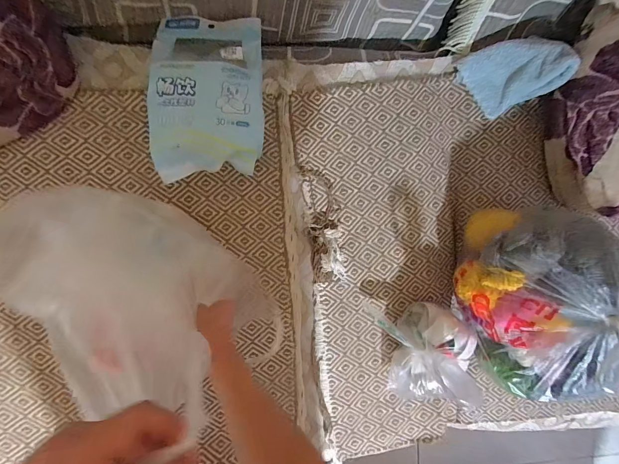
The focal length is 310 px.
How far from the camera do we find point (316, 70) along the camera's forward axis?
0.494 metres

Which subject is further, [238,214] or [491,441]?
[491,441]

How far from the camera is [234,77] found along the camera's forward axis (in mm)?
420

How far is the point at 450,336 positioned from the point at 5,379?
0.649 meters

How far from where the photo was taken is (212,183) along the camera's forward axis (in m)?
0.485

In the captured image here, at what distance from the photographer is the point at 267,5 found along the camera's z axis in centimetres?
45.6

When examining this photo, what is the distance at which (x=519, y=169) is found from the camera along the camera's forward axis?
51.6 cm

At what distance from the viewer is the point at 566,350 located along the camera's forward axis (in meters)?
0.418

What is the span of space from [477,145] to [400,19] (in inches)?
9.41

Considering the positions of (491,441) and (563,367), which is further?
(491,441)

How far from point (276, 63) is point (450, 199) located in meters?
0.364

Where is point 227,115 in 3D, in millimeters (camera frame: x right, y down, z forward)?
(-109, -155, 411)

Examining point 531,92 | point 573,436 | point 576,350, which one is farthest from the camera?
point 573,436

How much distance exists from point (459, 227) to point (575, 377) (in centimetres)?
25.7

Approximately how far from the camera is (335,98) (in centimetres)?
49.6

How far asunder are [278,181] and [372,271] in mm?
214

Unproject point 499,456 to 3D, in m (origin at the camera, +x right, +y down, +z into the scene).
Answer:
(0.780, 0.923, 1.275)

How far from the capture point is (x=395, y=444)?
0.536 metres

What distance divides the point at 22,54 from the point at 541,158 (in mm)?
748

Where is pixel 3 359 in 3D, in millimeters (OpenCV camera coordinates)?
(-444, 184, 450)

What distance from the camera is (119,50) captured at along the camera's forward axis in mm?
470

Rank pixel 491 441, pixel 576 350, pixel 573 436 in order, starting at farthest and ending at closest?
pixel 491 441 → pixel 573 436 → pixel 576 350

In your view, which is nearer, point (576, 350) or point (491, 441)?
point (576, 350)
